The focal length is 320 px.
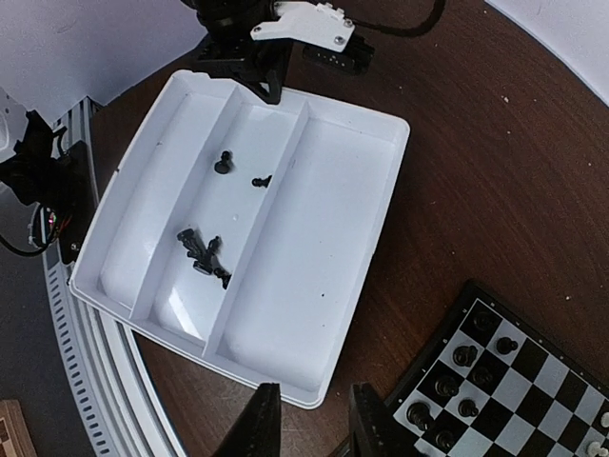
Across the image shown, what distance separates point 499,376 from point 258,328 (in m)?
0.221

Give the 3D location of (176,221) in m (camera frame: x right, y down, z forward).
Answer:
(-0.132, -0.005, 0.302)

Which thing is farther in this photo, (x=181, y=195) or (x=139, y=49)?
(x=139, y=49)

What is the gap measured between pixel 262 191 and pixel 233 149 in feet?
0.205

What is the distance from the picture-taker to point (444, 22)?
402 mm

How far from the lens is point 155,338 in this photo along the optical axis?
0.838 ft

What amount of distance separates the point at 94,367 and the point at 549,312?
496 mm

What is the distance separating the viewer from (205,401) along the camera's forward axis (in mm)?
272

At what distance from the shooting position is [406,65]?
1.236ft

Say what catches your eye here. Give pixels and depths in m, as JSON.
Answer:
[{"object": "white partitioned tray", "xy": [333, 200], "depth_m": 0.309}, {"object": "brown table", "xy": [476, 171], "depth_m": 0.312}]

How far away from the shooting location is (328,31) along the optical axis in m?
0.217

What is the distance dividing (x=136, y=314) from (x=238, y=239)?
0.125 metres

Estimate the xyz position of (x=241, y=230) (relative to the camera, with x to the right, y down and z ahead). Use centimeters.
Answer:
(-6.5, 0.5, 30.6)

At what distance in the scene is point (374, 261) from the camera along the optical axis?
29.7 centimetres

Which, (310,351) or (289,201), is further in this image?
(289,201)

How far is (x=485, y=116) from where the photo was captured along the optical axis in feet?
1.097

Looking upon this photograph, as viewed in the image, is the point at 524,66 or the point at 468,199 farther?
the point at 524,66

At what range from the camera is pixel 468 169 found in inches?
12.40
